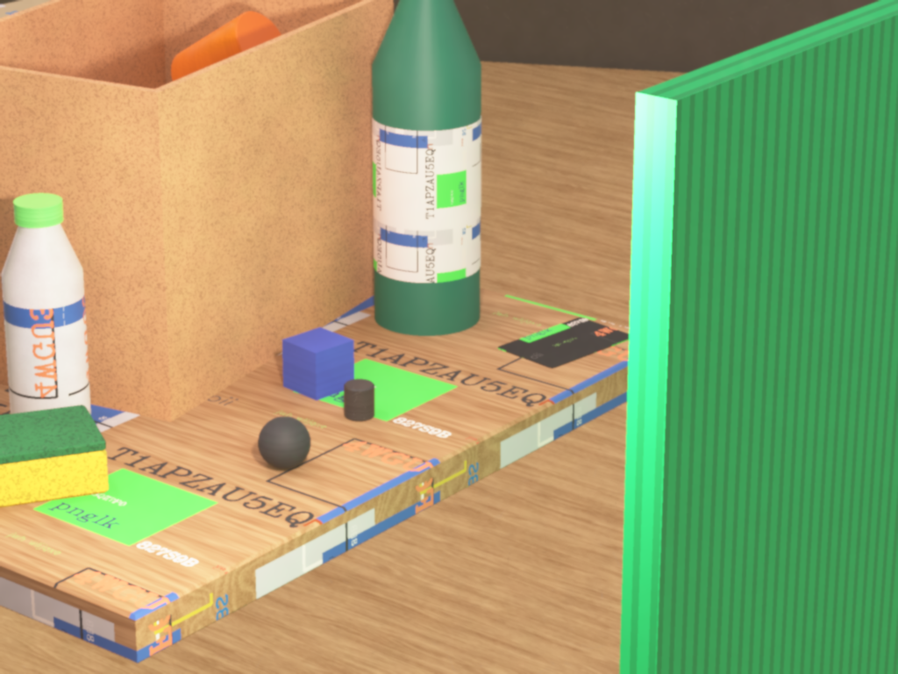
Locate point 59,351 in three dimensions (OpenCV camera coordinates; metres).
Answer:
(-0.244, 0.009, 1.567)

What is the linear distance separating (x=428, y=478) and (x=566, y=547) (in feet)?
4.945

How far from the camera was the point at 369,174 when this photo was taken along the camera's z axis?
5.926 feet

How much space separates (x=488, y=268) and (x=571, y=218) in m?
0.292

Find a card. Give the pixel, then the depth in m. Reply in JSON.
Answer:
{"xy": [566, 342], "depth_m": 1.753}

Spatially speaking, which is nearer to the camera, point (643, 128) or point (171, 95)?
point (643, 128)

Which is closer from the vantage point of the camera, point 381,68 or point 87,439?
point 87,439

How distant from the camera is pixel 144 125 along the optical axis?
1.556 m

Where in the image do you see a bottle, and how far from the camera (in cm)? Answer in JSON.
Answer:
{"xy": [44, 311], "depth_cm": 155.5}

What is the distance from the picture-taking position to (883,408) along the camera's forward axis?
125.7cm

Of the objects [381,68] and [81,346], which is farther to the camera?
[381,68]

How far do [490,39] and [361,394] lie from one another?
359.7 cm

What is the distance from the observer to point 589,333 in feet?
5.808

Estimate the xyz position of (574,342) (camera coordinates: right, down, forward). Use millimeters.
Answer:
(88, 4, 1753)

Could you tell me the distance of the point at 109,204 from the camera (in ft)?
5.214

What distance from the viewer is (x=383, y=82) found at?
5.623 feet

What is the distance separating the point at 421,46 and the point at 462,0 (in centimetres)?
346.9

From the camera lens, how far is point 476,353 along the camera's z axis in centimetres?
173.6

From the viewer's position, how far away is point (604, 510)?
3150 mm
